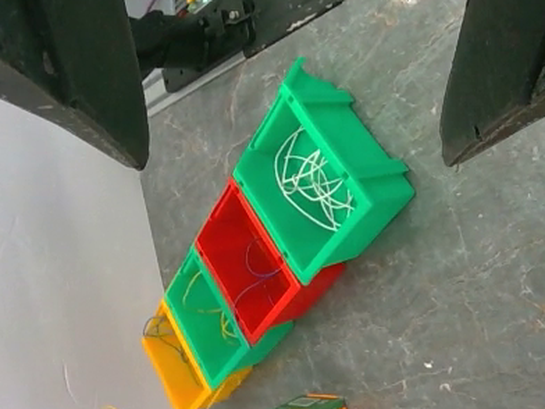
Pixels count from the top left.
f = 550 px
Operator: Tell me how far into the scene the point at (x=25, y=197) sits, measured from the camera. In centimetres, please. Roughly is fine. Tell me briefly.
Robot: 83 cm from the camera.
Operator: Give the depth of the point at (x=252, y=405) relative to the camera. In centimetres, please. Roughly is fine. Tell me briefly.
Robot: Estimated at 74 cm.
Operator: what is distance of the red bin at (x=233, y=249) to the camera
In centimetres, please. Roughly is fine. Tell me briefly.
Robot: 64 cm.
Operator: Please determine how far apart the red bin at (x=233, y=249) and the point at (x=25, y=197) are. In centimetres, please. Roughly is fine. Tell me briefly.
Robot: Estimated: 38 cm.
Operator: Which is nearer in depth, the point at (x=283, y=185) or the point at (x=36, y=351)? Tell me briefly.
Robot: Looks like the point at (x=283, y=185).
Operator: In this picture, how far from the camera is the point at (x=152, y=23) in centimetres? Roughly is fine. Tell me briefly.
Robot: Around 61 cm.
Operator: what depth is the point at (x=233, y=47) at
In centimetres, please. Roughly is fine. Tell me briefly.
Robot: About 64 cm.
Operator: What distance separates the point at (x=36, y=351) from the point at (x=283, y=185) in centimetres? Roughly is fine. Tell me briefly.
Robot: That's roughly 49 cm.
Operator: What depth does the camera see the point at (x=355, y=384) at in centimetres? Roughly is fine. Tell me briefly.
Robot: 58 cm or so.
